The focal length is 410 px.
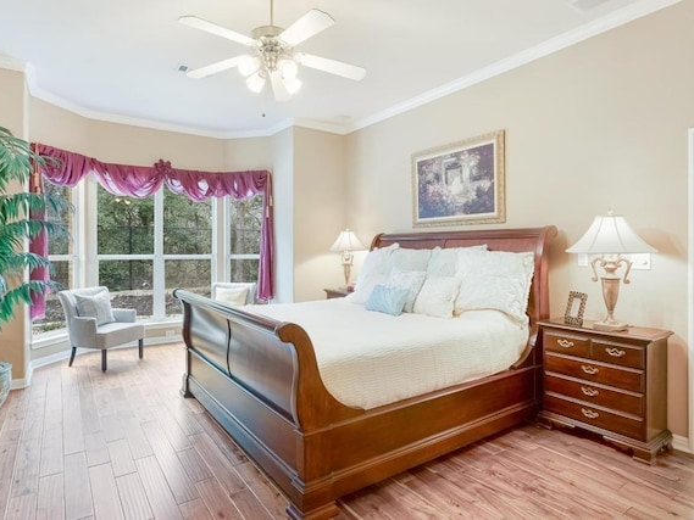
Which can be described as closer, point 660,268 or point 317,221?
point 660,268

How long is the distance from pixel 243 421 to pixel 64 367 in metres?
3.09

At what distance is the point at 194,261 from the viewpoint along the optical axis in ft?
19.1

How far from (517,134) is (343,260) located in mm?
2583

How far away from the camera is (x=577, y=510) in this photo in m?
2.06

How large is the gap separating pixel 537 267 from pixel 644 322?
2.54 ft

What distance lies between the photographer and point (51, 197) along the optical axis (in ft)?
11.6

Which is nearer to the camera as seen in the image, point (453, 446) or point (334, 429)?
point (334, 429)

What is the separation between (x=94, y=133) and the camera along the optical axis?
506cm

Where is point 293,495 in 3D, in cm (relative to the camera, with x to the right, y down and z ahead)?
(-26, 115, 200)

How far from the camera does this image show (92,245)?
5116 mm

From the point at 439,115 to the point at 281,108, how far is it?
1.89 meters

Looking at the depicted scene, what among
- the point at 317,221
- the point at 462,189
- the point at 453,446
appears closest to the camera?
the point at 453,446

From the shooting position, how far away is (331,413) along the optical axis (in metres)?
2.04

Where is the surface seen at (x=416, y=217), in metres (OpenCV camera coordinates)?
(0.78, -0.48, 4.62)

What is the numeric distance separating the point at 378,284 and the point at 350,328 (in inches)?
45.0

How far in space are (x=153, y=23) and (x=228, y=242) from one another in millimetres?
3335

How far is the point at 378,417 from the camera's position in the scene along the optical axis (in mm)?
2218

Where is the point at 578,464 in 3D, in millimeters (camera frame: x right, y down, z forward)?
(1404, 1242, 2501)

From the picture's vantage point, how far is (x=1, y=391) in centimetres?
322

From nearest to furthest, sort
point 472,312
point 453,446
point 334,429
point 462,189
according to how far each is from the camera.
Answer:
point 334,429, point 453,446, point 472,312, point 462,189

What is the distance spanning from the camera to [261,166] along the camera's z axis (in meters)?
5.85
